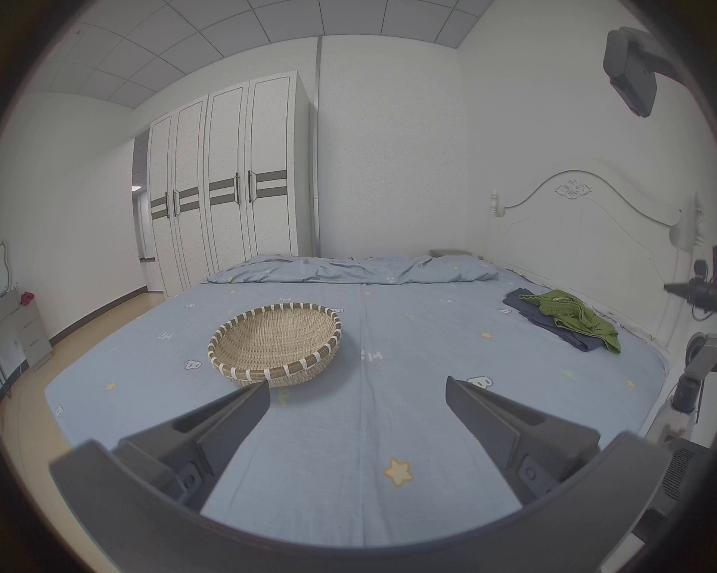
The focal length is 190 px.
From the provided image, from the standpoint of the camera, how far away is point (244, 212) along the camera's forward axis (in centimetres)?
127.7

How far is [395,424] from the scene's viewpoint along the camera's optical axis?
252 mm

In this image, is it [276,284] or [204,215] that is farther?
[204,215]

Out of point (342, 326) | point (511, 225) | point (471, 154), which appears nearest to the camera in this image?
point (342, 326)

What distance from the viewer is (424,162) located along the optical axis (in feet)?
5.438

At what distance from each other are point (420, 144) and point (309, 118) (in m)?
1.099

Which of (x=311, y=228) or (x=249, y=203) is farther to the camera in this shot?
(x=311, y=228)

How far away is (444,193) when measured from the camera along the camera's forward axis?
1760 mm

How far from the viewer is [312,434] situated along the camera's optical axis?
235 millimetres

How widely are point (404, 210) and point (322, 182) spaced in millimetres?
842

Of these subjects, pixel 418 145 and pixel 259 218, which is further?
pixel 418 145

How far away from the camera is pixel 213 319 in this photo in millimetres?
543

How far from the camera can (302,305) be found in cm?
49.9

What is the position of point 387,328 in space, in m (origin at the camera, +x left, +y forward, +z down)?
(-0.078, 0.520, 0.113)

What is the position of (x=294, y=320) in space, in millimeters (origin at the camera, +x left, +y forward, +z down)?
(171, 502, 88)

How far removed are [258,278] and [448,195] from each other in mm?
1884

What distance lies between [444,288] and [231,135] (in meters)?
1.784

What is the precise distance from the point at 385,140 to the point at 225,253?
1.768m

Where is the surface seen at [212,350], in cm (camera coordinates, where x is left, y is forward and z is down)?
(26.0, 28.6, 11.2)

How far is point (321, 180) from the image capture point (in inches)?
66.77

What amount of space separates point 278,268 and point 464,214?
189.7cm

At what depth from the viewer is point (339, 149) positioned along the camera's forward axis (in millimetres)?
1603

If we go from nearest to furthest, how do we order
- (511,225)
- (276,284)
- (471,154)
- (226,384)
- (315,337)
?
(226,384), (315,337), (276,284), (511,225), (471,154)
